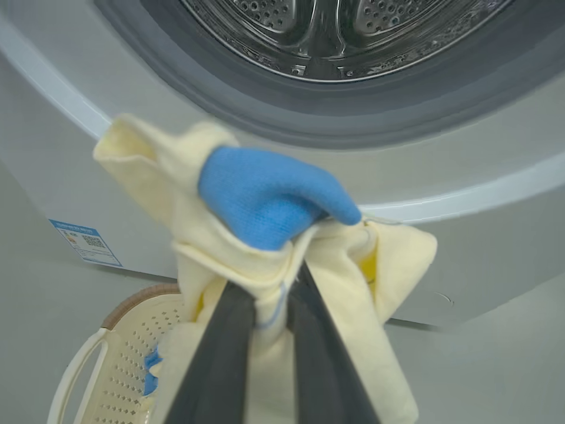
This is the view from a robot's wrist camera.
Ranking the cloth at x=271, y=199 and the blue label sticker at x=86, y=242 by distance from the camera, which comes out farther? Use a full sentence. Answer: Comparing how far the cloth at x=271, y=199 and the blue label sticker at x=86, y=242 are from the camera, the farther is the blue label sticker.
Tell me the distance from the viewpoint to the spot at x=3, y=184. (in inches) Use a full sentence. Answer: The spot at x=3, y=184 is at a depth of 21.1 inches.
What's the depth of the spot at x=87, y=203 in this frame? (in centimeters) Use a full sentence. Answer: From the lens, the spot at x=87, y=203 is about 30.0 centimeters away.
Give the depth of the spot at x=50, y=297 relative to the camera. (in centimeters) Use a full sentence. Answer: The range from the camera to the spot at x=50, y=297 is 41.6 centimeters.
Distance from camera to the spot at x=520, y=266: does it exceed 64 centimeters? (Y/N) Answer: N
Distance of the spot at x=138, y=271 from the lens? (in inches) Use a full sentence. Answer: Measured from the camera, the spot at x=138, y=271 is 16.8 inches away.
